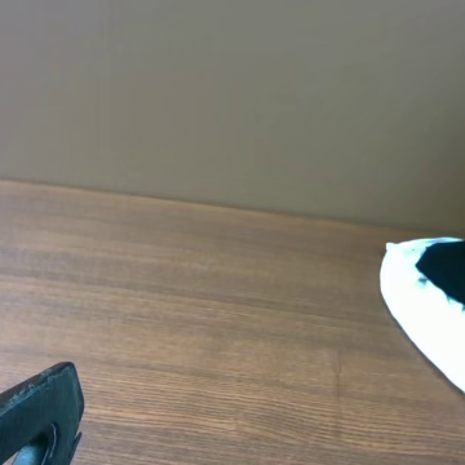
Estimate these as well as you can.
**Question:** can u tell if the white fabric at (452, 333) is left or right of gripper
**Answer:** Hmm, right.

**Question:** How far forward, along the gripper's axis, is the white fabric at (452, 333) from the tips of the jaws? (Unit: cm)
**Answer:** It's 25.8 centimeters.

